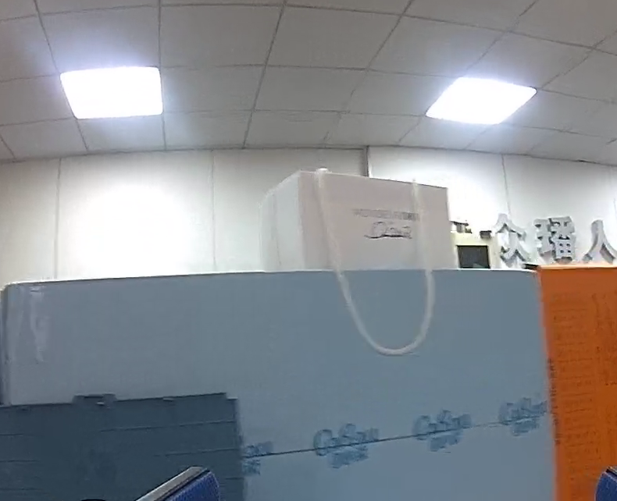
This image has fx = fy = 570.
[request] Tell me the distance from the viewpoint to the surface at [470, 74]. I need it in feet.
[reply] 11.2 ft.
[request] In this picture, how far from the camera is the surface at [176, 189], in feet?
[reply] 13.6 ft.
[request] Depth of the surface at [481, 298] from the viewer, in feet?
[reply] 1.6 ft.
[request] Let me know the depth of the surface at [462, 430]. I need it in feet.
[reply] 1.5 ft.
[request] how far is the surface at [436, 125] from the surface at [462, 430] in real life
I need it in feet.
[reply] 12.8 ft.
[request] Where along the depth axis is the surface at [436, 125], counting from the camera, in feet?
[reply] 13.6 ft.
